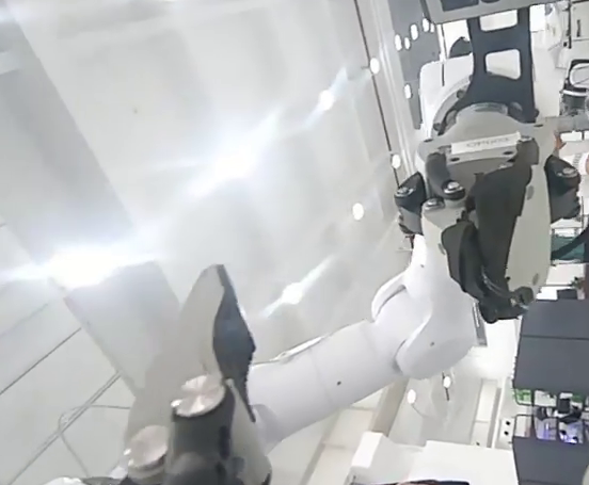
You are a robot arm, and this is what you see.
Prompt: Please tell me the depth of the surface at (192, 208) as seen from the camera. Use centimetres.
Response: Around 501.0 centimetres

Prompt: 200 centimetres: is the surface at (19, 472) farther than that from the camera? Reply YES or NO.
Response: YES

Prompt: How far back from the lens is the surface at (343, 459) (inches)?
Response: Around 193.1 inches

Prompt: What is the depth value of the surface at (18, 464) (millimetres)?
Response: Around 4471 millimetres

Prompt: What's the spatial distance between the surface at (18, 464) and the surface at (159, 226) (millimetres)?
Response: Around 2138 millimetres

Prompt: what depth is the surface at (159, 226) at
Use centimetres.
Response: Around 484.4 centimetres

